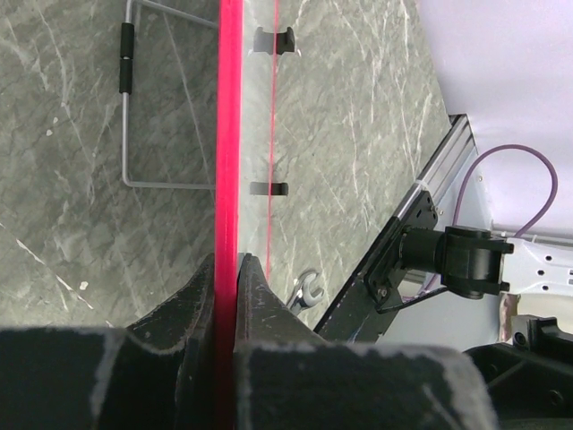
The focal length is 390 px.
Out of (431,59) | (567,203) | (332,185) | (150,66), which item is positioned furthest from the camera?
(567,203)

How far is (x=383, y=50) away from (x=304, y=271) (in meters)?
0.32

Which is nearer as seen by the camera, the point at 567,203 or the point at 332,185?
the point at 332,185

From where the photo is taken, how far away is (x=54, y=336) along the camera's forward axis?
1.31 inches

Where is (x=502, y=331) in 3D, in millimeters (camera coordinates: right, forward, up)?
(508, 959, -276)

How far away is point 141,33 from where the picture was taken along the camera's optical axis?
0.31m

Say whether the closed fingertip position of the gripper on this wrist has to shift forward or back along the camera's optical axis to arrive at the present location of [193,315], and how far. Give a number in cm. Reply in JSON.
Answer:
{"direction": "back", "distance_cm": 6.2}

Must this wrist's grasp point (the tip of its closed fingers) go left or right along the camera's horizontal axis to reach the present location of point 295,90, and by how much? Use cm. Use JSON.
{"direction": "right", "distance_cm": 2.9}

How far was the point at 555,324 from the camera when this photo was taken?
0.19m

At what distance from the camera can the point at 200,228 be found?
1.209 feet

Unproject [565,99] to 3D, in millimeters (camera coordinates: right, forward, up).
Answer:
(422, 628, 175)

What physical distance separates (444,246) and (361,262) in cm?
11.2

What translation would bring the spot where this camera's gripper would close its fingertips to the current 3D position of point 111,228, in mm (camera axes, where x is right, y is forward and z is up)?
(-125, 160, 7)

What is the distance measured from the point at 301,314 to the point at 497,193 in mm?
557

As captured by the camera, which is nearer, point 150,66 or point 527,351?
point 527,351

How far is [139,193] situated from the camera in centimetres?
32.2

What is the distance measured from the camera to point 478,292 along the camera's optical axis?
0.52 metres

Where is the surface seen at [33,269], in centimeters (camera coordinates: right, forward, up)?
(-18.9, 27.0, -4.0)

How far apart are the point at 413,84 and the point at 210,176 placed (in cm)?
38.9

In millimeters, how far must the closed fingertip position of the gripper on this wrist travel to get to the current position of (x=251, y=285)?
41

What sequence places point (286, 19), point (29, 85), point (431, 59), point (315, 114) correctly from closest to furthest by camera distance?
1. point (29, 85)
2. point (286, 19)
3. point (315, 114)
4. point (431, 59)

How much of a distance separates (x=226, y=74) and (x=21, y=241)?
0.814 ft

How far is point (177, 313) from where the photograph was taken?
0.09 meters

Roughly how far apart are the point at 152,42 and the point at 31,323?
0.25 m

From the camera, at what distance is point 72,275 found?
0.29 meters

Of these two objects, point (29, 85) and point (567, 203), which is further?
point (567, 203)

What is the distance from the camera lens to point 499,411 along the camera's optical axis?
170 mm
